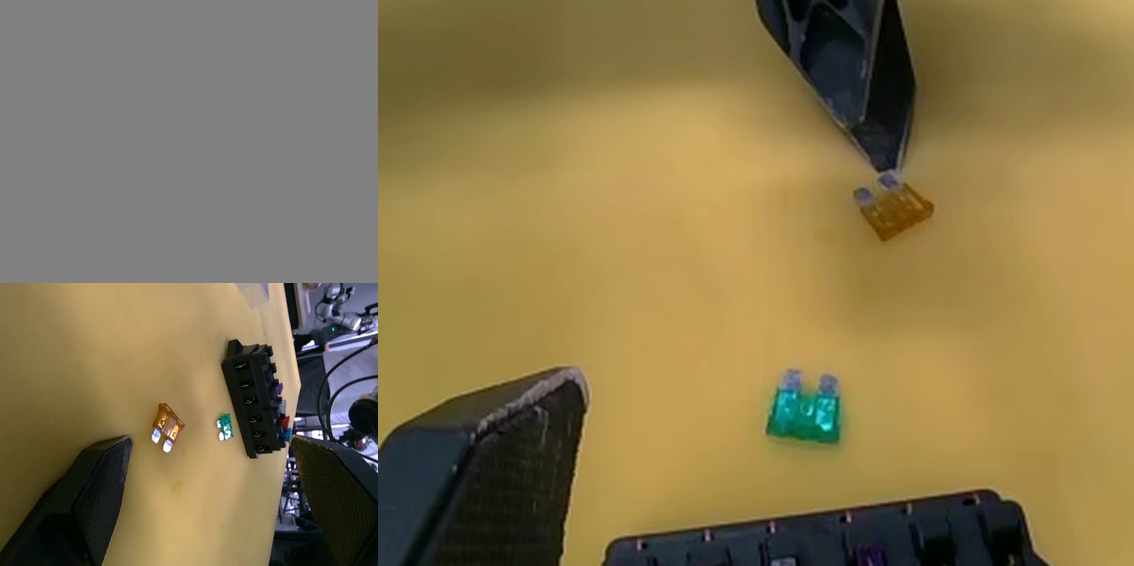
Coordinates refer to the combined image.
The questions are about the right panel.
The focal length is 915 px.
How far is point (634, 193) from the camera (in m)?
0.262
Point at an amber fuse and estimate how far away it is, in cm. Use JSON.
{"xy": [898, 207], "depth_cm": 26.4}
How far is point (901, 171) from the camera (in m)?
0.276
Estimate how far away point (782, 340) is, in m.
0.244
